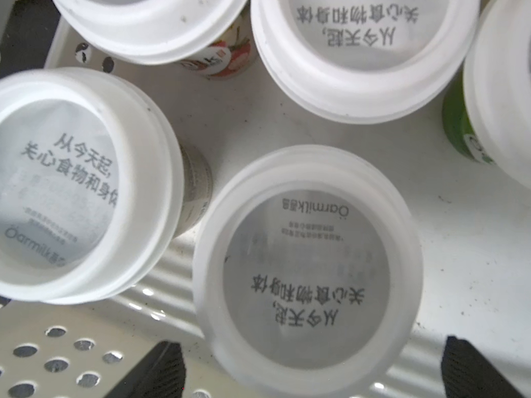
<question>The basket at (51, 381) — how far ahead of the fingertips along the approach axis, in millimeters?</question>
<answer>21 millimeters.</answer>
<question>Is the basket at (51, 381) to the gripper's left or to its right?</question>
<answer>Left.</answer>
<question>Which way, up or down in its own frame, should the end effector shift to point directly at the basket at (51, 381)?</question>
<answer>Down.</answer>
